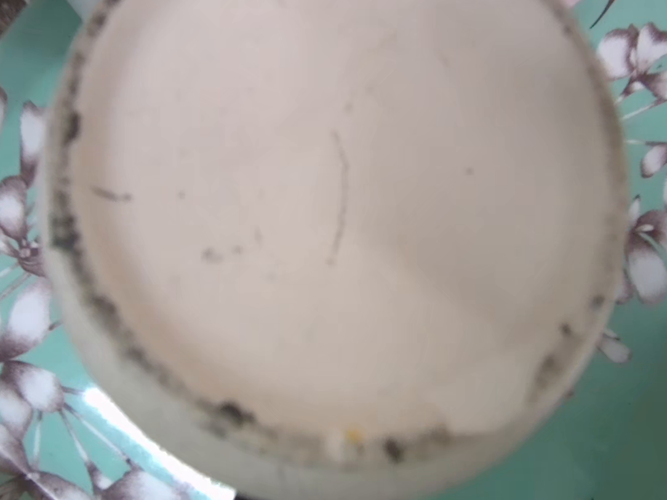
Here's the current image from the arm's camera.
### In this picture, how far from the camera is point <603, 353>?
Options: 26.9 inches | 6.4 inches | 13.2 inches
6.4 inches

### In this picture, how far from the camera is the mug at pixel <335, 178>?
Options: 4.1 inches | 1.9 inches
1.9 inches

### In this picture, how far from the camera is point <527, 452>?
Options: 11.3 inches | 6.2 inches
6.2 inches

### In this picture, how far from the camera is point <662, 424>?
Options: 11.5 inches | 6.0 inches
6.0 inches

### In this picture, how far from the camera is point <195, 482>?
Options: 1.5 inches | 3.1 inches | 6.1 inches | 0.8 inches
6.1 inches

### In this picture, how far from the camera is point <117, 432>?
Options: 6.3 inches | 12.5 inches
6.3 inches

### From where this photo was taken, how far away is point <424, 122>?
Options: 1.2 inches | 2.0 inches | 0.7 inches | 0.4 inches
2.0 inches

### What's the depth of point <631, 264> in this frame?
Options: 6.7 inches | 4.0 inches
6.7 inches

